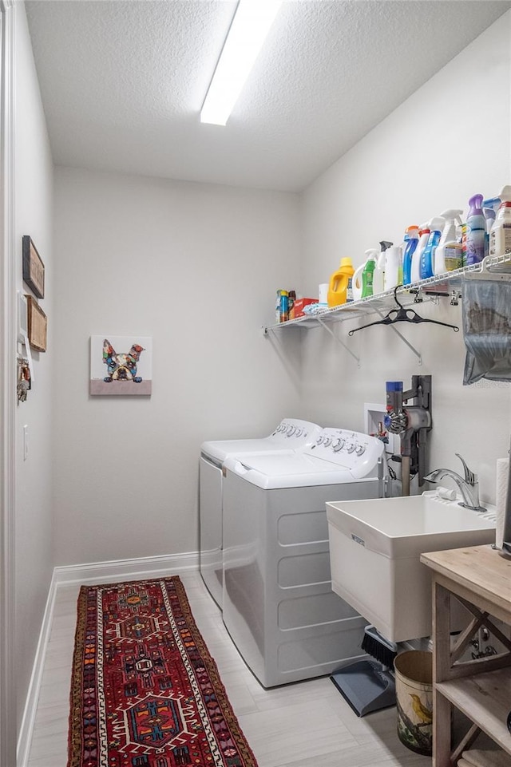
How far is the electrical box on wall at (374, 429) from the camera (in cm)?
258.2
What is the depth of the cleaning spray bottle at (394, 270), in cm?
201.4
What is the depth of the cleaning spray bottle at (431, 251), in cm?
182.6
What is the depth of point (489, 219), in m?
1.624
